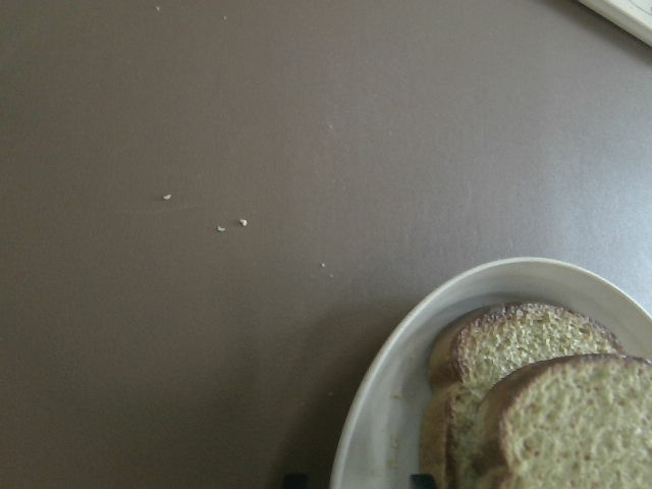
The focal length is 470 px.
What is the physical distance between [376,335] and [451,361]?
1.22 inches

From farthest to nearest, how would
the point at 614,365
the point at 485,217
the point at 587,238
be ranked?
the point at 587,238 > the point at 485,217 > the point at 614,365

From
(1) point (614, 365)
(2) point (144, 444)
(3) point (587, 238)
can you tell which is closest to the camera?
(2) point (144, 444)

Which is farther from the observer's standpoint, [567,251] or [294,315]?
[567,251]

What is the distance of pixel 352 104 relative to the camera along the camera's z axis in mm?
214

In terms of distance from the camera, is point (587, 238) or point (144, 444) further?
point (587, 238)

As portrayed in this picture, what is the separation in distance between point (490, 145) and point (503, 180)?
0.020 m

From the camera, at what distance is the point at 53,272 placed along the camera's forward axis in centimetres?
14.9

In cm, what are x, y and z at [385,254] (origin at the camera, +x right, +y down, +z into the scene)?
(2.5, 0.3, 20.0)

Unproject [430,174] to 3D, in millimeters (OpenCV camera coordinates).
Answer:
(49, -34, 221)

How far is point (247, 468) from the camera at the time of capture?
0.514ft

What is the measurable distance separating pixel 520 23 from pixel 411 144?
126 mm

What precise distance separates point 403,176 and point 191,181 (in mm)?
94

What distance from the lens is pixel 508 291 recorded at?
0.660ft

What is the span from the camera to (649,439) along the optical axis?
6.32 inches

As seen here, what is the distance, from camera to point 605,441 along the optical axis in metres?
0.157

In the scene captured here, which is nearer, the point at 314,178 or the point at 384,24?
the point at 314,178

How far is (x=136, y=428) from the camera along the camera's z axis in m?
0.147

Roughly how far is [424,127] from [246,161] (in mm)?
92

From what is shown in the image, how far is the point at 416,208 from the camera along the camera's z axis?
0.699 feet

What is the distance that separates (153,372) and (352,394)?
0.237 feet

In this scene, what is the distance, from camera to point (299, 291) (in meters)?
0.180

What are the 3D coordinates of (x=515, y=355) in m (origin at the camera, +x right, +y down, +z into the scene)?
(0.074, 0.042, 0.185)
